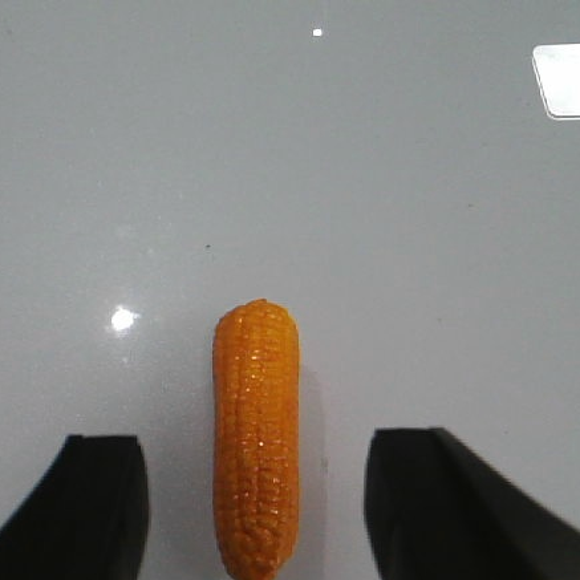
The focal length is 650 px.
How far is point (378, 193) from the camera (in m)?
0.415
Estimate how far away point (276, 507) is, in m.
0.281
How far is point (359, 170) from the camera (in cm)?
42.6
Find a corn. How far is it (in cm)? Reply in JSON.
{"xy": [255, 344], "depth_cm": 31.5}
